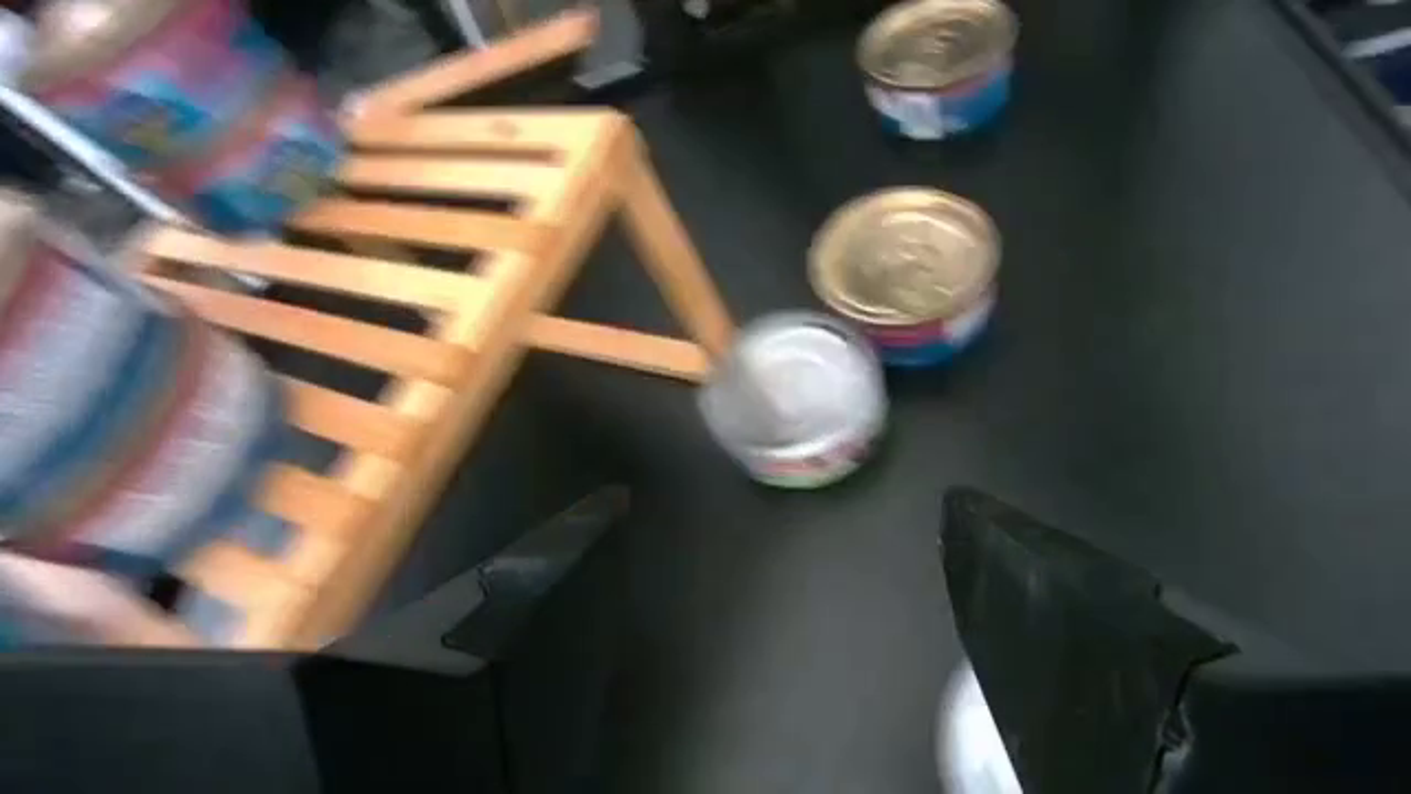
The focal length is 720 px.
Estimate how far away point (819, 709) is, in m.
0.292
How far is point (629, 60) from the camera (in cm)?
57.9
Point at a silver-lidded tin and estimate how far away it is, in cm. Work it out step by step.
Location: (796, 393)
Opposite edges: (737, 336), (860, 459)
Apparent size = √((860 − 737)² + (459 − 336)²) = 174 px
Actual size ≈ 8.8 cm
Depth = focal length × actual size / apparent size = 720 × 8.8 / 174 = 36.4 cm
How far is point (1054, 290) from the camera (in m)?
0.363
